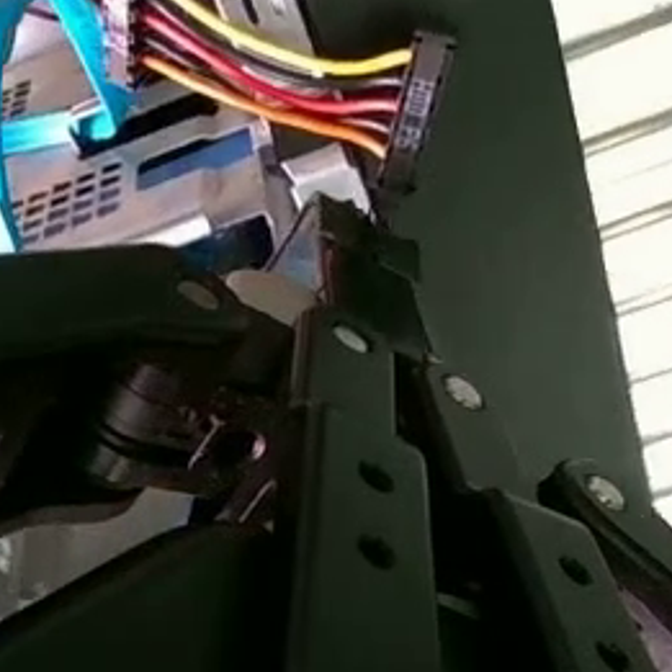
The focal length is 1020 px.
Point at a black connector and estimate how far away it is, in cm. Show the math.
Pixel: (433, 50)
Endpoints: (393, 196), (437, 35)
Span in the image = √((437 - 393)² + (196 - 35)²) = 167 px
Real span ≈ 2.4 cm
Depth = focal length × real span / span in the image = 1020 × 2.4 / 167 = 14.7 cm
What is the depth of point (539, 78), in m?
0.164
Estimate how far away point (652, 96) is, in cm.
36.1
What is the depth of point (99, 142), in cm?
25.3
